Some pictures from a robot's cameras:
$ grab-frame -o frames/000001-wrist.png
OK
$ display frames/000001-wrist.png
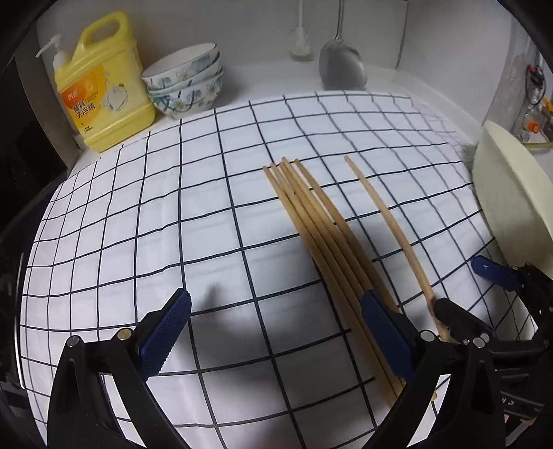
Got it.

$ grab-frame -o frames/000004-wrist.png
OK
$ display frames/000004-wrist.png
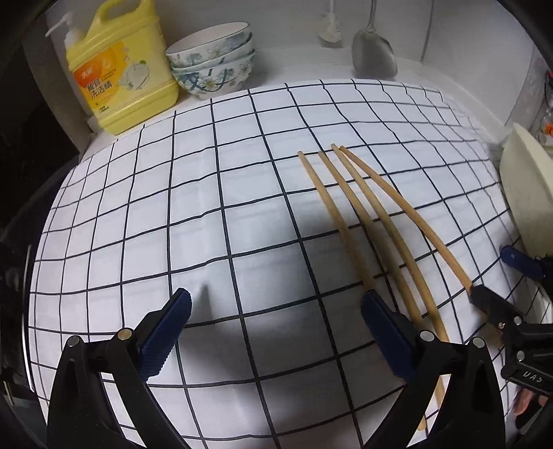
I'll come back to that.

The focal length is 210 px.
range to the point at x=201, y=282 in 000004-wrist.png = 12.8 cm
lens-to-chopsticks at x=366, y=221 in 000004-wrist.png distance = 14.2 cm
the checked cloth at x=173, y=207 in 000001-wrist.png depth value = 17.4 cm
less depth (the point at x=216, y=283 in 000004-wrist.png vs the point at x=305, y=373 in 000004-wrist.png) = the point at x=305, y=373 in 000004-wrist.png
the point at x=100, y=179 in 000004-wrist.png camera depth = 18.1 cm
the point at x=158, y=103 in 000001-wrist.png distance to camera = 21.9 cm
